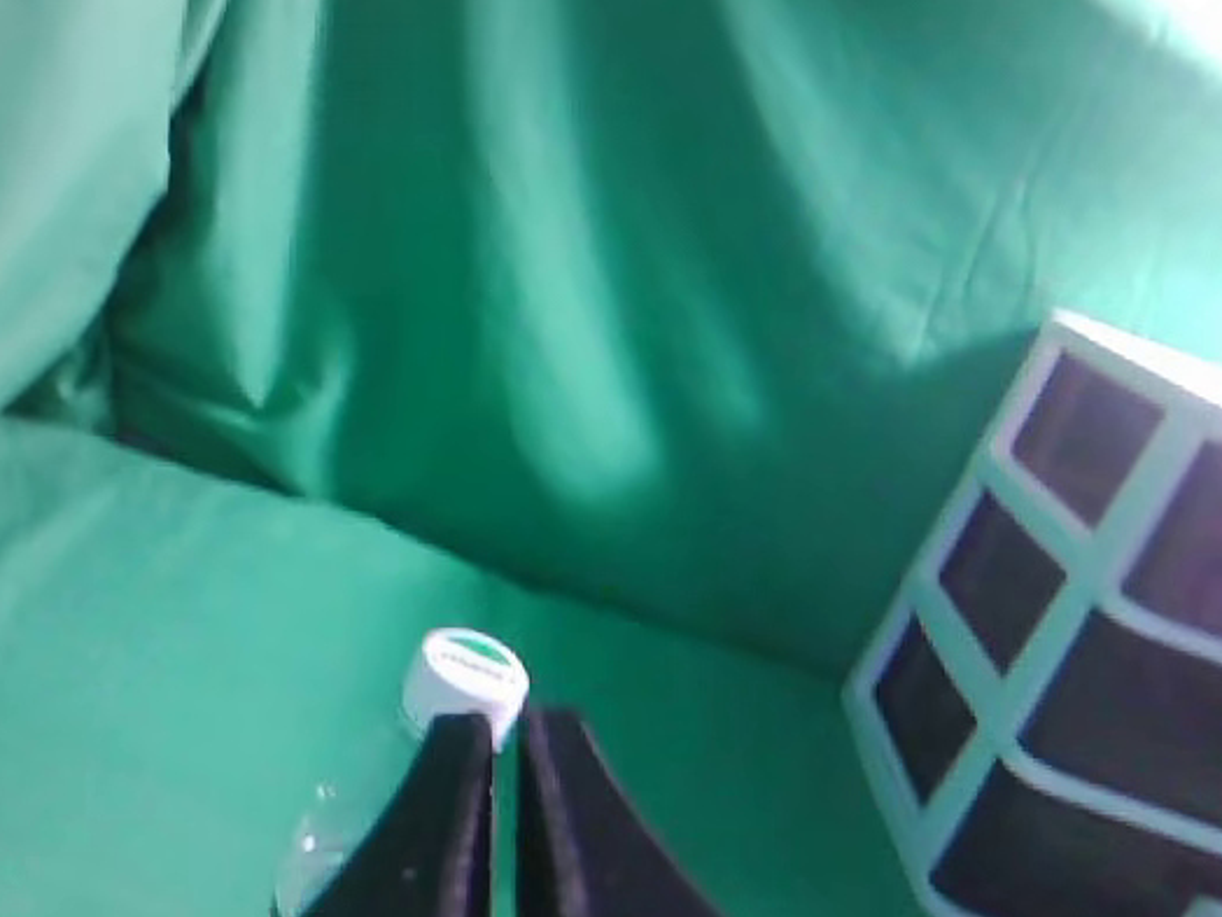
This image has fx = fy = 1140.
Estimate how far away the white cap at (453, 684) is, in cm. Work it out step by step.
True size ≈ 3.2 cm
Endpoints: (407, 676), (526, 698)
Size in the image = sqrt((526 - 407)^2 + (698 - 676)^2) = 121 px
Distance from the camera = focal length * true size / size in the image = 1140 * 3.2 / 121 = 30.1 cm
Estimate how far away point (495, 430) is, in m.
0.758
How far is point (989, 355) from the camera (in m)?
0.722
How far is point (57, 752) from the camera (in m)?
0.506
